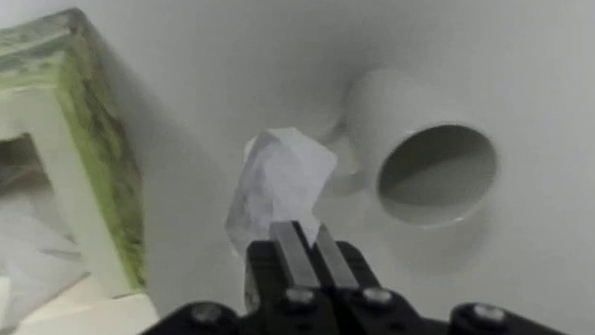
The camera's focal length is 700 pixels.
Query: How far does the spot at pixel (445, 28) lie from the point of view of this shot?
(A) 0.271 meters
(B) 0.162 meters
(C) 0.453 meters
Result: C
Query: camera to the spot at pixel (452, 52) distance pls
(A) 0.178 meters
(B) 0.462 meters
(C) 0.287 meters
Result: B
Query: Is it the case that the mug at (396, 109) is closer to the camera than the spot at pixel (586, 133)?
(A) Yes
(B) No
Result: A
